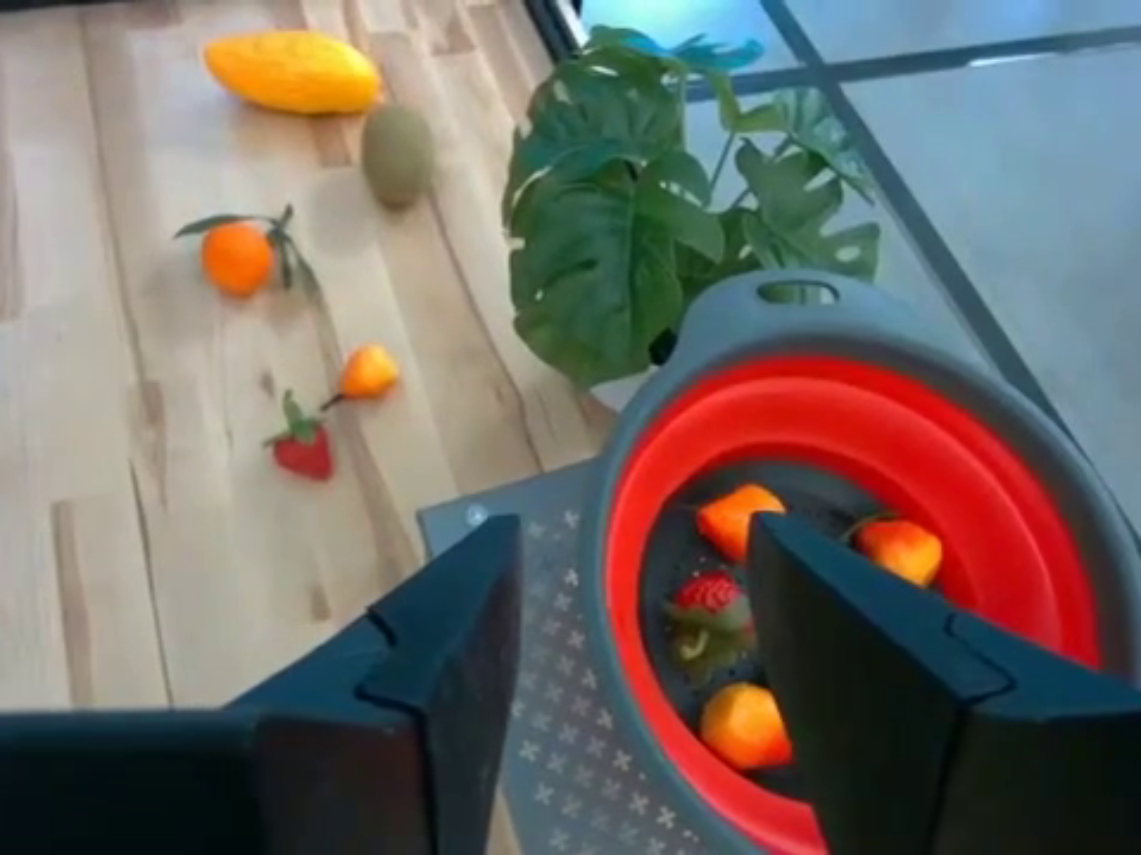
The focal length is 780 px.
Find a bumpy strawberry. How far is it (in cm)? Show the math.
Position in the image: (707, 609)
Opposite edges: (687, 584), (731, 664)
Size in the image = sqrt((731 - 687)^2 + (664 - 584)^2) = 91 px
Actual size: about 3.5 cm
Distance = focal length * actual size / size in the image = 780 * 3.5 / 91 = 30.0 cm
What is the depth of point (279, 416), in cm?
47.3
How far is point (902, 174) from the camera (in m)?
1.979
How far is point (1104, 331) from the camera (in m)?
1.842
